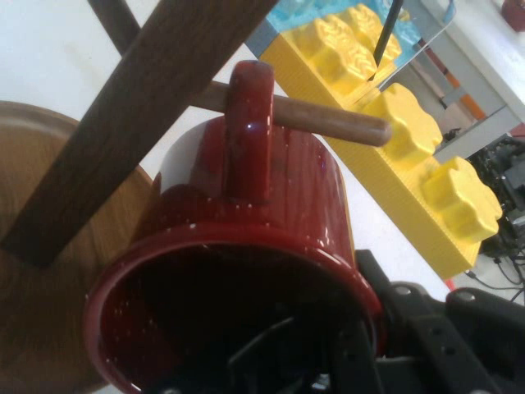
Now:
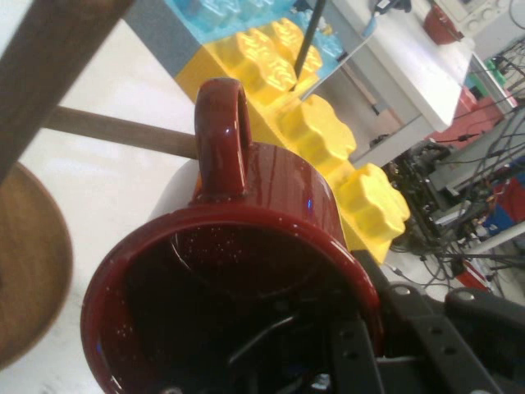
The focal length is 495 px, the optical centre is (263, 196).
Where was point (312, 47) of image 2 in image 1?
[391, 34]
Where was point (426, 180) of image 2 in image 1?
[503, 177]
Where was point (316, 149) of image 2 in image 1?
[400, 142]
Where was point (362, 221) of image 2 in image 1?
[450, 219]
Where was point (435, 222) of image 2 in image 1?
[512, 222]
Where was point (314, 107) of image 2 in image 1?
[397, 96]
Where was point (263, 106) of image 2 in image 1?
[342, 96]
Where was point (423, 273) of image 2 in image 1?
[497, 276]
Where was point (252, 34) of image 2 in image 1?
[330, 20]
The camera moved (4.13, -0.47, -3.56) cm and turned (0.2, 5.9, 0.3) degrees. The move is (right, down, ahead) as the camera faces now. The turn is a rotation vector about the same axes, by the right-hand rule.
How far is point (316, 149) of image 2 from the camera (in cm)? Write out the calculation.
Same point in image 1: (400, 142)
Lens distortion: small
Corrected for the turn = (400, 142) rotated by (-0.2, -5.9, -0.3) degrees = (346, 144)
Parallax in x = 346 - 316 = 30 px
Pixels from centre = 346 - 263 = 83 px
Depth = (focal length * move right - pixels from centre * move ahead) / parallax = (495 * 4.13 - 83 * (-3.56)) / 30 = (2044.35 - (-295.48)) / 30 = 2339.83 / 30 = 78.0 cm
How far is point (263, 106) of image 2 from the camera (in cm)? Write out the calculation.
Same point in image 1: (342, 96)
Lens distortion: small
Corrected for the turn = (342, 96) rotated by (-0.2, -5.9, -0.3) degrees = (290, 99)
Parallax in x = 290 - 263 = 27 px
Pixels from centre = 290 - 263 = 27 px
Depth = (focal length * move right - pixels from centre * move ahead) / parallax = (495 * 4.13 - 27 * (-3.56)) / 27 = (2044.35 - (-96.12)) / 27 = 2140.47 / 27 = 79.3 cm
